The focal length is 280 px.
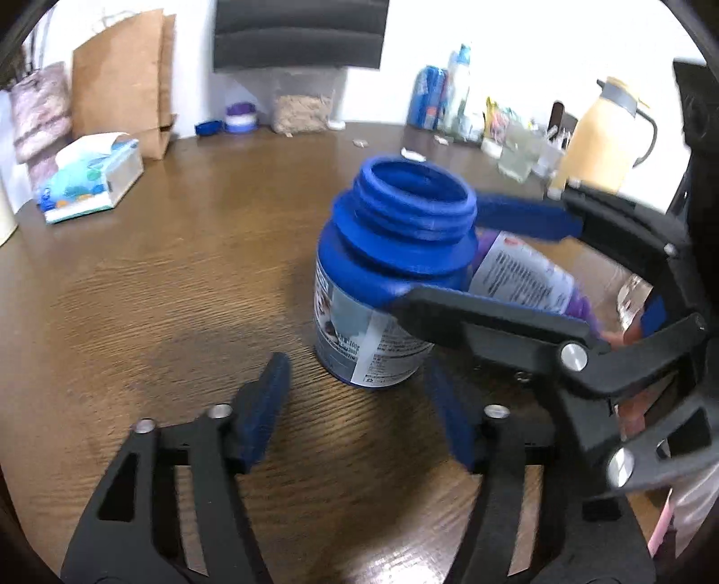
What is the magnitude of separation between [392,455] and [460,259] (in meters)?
0.09

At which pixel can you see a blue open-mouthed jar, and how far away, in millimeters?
(387, 288), 88 millimeters

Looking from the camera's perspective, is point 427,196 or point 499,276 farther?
point 499,276

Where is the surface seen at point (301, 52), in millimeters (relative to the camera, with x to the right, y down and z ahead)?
(-79, -332, 282)

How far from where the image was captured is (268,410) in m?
0.08

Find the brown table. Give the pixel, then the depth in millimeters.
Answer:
(157, 288), 156 millimeters

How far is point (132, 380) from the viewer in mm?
110

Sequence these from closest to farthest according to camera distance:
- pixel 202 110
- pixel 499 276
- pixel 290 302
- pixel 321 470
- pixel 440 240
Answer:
pixel 440 240 < pixel 321 470 < pixel 499 276 < pixel 290 302 < pixel 202 110

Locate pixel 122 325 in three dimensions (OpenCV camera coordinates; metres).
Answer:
(-0.152, 0.025, 0.130)

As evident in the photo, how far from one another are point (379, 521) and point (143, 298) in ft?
0.63

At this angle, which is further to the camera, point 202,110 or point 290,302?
point 202,110

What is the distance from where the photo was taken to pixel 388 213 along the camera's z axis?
0.261 feet

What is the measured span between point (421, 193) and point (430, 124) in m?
0.58

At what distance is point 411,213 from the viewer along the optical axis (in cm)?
7.8

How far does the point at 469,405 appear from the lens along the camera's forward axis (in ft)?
0.26

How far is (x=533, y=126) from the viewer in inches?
27.53

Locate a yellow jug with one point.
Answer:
[602,139]

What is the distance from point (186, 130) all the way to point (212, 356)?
475 mm

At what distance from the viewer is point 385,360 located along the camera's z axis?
0.11 m

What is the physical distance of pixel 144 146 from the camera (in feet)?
0.93
